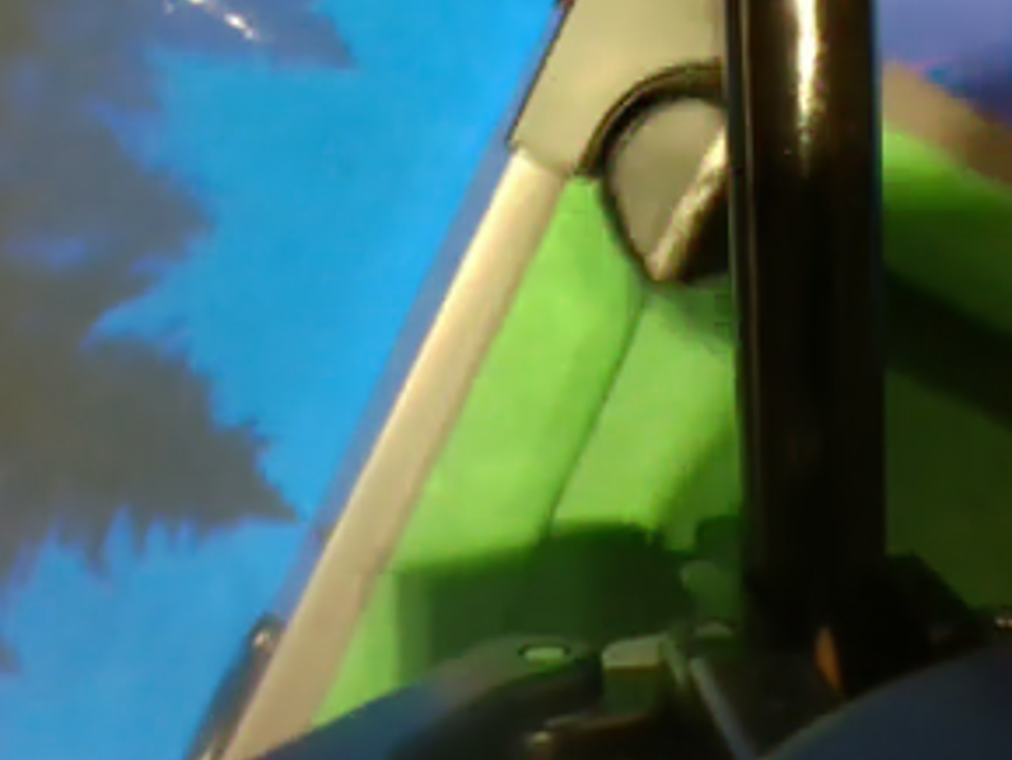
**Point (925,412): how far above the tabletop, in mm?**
56

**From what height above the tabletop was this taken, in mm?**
305

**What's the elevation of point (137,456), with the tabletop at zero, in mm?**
0

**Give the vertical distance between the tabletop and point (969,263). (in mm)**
73

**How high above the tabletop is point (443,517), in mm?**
71

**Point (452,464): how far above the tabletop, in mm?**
71

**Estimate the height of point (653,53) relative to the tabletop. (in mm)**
73

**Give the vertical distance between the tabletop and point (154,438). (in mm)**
0

